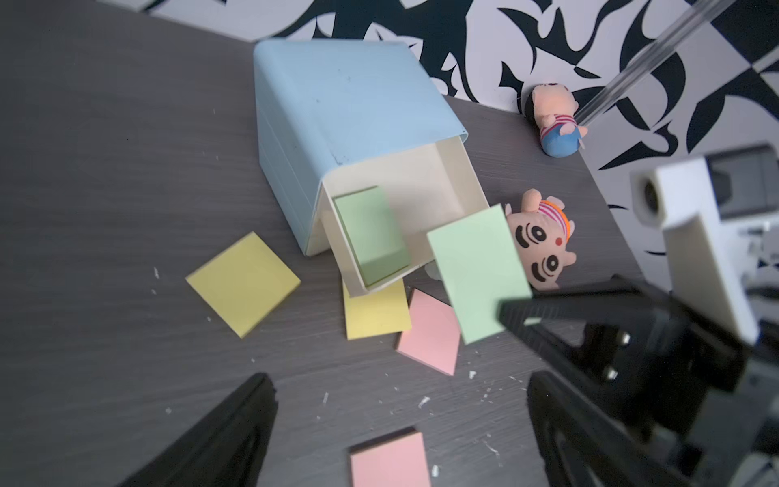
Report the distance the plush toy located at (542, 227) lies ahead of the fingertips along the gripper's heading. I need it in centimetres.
Something like 28.7 centimetres.
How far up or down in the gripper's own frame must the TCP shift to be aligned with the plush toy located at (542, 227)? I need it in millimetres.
For the arm to point straight at the plush toy located at (542, 227), its up/down shift in the gripper's own frame is 79 millimetres down.
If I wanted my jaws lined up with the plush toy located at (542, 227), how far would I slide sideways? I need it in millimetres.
For the plush toy located at (542, 227): 208 millimetres right.
